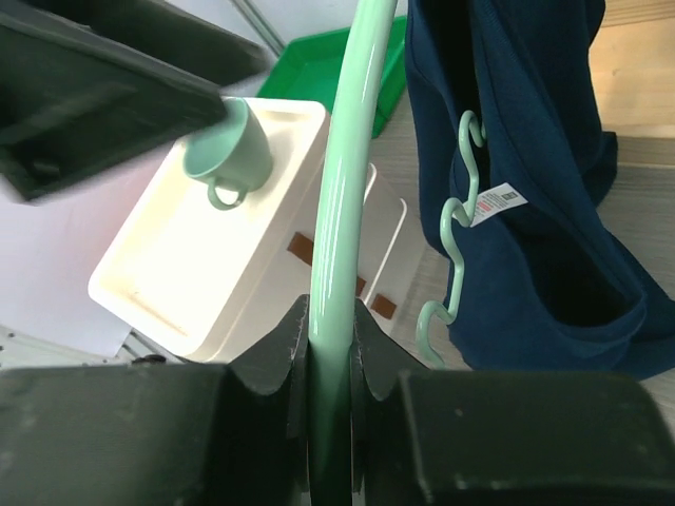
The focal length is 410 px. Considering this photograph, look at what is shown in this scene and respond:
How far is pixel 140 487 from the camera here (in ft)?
0.093

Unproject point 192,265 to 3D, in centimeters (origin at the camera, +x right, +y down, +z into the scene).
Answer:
(-14.9, 1.3, 41.7)

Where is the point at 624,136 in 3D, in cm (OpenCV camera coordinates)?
(30.3, -12.3, 43.3)

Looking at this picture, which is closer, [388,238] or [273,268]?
[273,268]

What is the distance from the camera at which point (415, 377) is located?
0.034 metres

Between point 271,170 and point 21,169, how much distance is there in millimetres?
275

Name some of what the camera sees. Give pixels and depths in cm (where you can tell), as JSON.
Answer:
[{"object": "white box", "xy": [233, 265], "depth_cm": 37.1}, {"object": "mint cup", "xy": [227, 148]}, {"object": "mint green hanger", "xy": [343, 190]}, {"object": "navy blue t-shirt", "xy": [527, 190]}]

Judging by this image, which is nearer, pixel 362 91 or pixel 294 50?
pixel 362 91

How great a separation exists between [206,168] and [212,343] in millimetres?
168

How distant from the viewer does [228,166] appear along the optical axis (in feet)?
1.186

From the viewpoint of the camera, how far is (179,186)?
477 mm

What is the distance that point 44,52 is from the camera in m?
0.131

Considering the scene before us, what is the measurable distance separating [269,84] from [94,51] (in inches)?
34.64

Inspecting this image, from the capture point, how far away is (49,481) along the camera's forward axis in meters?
0.029

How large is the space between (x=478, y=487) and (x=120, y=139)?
162 mm

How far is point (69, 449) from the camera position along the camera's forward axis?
0.099 ft

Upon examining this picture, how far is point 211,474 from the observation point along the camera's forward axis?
0.036 meters

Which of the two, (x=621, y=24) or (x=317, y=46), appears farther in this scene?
(x=317, y=46)
